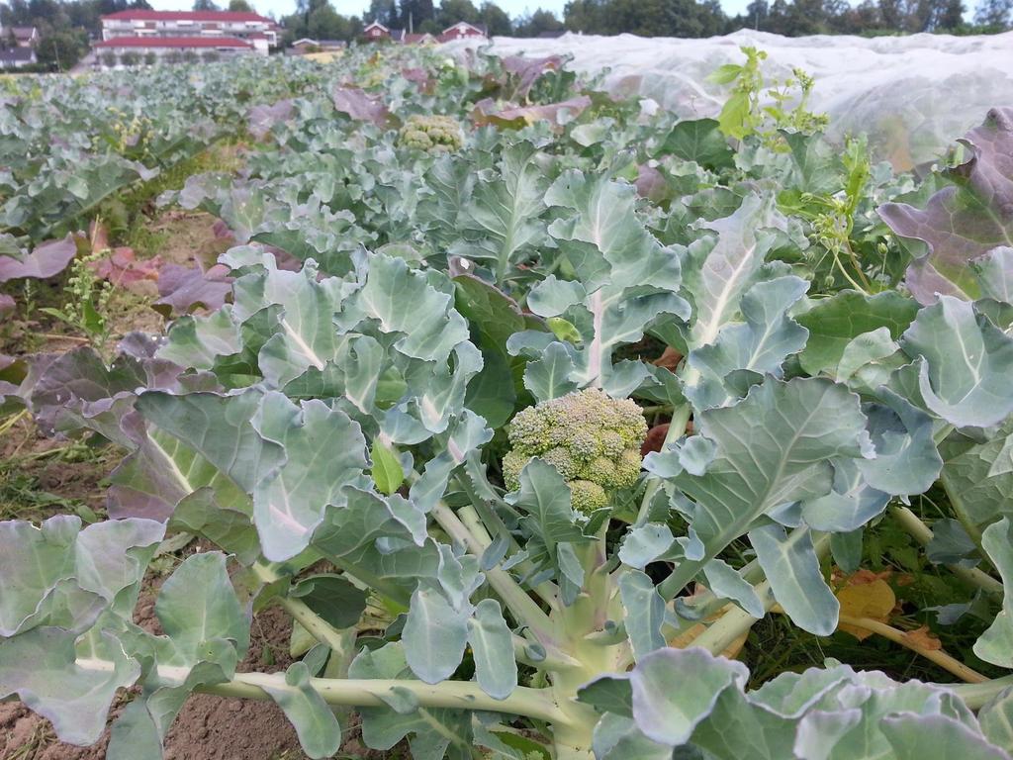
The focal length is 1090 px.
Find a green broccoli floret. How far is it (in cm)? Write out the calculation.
Position in the image: (580, 444)
Edges: (509, 440), (639, 446)
Apparent size = √((639 − 509)² + (446 − 440)²) = 130 px
Real size ≈ 10.7 cm
Depth = focal length × real size / apparent size = 1090 × 10.7 / 130 = 89.7 cm
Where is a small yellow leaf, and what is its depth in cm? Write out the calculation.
Position in the image: (866, 604)
Edges: (838, 627), (888, 586)
Apparent size = √((888 − 838)² + (627 − 586)²) = 65 px
Real size ≈ 6.5 cm
Depth = focal length × real size / apparent size = 1090 × 6.5 / 65 = 109.0 cm
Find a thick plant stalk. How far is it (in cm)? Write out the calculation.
Position in the image: (369, 692)
Edges: (77, 664), (563, 712)
Apparent size = √((563 − 77)² + (712 − 664)²) = 488 px
Real size ≈ 38.1 cm
Depth = focal length × real size / apparent size = 1090 × 38.1 / 488 = 85.1 cm
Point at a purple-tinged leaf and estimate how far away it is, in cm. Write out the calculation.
Position in the image: (530, 114)
Edges: (474, 119), (590, 104)
Apparent size = √((590 − 474)² + (119 − 104)²) = 117 px
Real size ≈ 27.7 cm
Depth = focal length × real size / apparent size = 1090 × 27.7 / 117 = 258.1 cm
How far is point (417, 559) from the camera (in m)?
0.817
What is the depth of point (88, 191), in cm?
226.4
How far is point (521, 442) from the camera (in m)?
0.917
